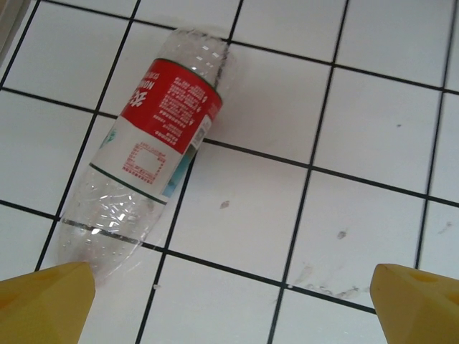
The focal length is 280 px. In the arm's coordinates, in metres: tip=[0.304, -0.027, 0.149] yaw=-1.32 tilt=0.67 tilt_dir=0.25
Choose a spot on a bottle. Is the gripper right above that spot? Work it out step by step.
Bottle: pixel (128, 183)
Where the gripper would land: (231, 251)
Error right in the image: about -0.067 m
Error up in the image: about 0.046 m
Image right, in the arm's axes = (cos(yaw), sin(yaw)) = (cos(-1.32), sin(-1.32)) = (0.248, -0.969)
Image up, in the arm's axes = (-sin(yaw), cos(yaw)) = (0.969, 0.248)
Move = error right * image right + error up * image up = -0.067 * (0.248, -0.969) + 0.046 * (0.969, 0.248) = (0.028, 0.076) m
Goal = tip + move = (0.304, -0.027) + (0.028, 0.076) = (0.332, 0.049) m
Length of the move = sqrt(0.028^2 + 0.076^2) = 0.081 m
Lined up (within 0.02 m)? 0.081 >= 0.02, so no
